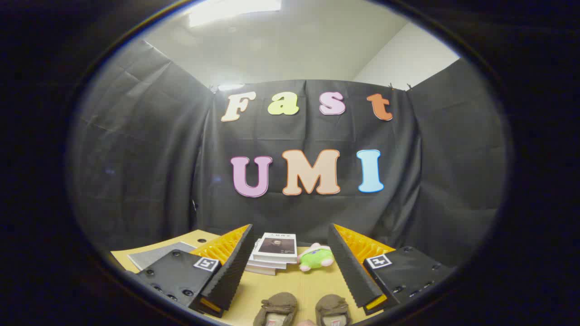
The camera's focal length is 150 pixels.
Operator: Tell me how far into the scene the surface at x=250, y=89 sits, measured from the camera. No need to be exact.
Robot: 113 cm.
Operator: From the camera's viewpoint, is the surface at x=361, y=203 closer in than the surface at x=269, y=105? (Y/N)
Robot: Y.
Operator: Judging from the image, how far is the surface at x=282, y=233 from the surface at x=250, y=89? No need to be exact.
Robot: 137 cm.
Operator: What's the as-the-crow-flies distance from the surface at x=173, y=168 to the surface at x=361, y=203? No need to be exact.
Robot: 131 cm.
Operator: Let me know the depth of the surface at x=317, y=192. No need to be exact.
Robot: 90 cm.
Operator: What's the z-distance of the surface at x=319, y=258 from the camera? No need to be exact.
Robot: 46 cm.
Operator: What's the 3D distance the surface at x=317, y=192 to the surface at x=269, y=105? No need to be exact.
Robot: 82 cm.
